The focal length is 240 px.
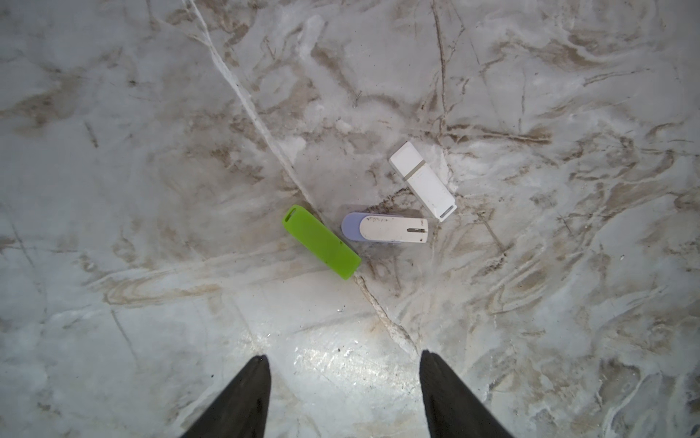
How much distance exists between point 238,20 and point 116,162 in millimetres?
120

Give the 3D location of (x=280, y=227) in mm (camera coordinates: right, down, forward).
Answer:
(-45, 0, 168)

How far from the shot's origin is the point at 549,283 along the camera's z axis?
0.591 feet

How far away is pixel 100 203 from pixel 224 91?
10.6cm

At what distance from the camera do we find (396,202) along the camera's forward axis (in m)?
0.172

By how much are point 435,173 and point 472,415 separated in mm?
141

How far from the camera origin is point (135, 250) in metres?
0.163

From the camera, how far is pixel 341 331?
171mm

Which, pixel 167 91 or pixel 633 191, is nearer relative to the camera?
pixel 167 91

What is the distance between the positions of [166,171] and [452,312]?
0.216 metres

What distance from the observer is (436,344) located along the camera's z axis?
0.175 metres

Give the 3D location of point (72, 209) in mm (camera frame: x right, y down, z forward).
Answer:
(-179, -11, 160)

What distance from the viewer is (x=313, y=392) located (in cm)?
17.1

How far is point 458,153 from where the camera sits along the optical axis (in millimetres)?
174

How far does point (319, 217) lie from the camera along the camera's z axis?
16.9cm

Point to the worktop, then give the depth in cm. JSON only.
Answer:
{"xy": [152, 152], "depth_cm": 16.2}
